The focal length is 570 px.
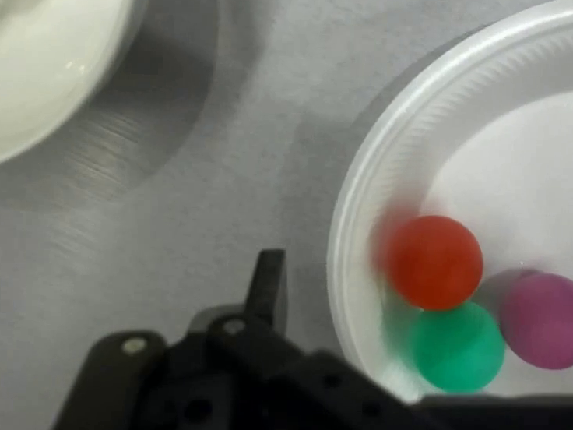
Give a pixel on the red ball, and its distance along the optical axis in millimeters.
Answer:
(436,263), 222 millimeters

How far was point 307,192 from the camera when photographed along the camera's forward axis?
0.862ft

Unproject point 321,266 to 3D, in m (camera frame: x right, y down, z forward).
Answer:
(0.017, 0.025, 0.273)

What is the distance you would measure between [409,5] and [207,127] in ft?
0.339

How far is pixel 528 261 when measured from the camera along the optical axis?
0.812ft

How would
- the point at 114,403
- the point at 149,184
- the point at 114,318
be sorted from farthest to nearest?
1. the point at 114,318
2. the point at 149,184
3. the point at 114,403

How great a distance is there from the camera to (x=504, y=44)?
0.202 m

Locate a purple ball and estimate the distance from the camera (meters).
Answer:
[550,320], 0.221 meters

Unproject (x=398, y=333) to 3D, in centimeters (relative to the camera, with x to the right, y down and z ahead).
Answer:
(5.0, 5.2, 25.1)

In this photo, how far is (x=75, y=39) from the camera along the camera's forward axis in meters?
0.245

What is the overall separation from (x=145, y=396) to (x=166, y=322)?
0.656ft

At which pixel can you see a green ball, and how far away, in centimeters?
[458,347], 22.6 centimeters

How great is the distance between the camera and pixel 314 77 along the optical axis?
246 mm

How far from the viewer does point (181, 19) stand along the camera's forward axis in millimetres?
248

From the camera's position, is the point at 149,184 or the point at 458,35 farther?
the point at 149,184

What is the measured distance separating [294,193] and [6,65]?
0.135 m

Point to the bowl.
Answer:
(21, 100)

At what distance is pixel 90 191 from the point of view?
28.1cm

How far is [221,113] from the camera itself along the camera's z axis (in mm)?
258

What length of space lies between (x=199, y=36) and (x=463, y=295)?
15.6 centimetres

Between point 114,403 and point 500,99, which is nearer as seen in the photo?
point 114,403
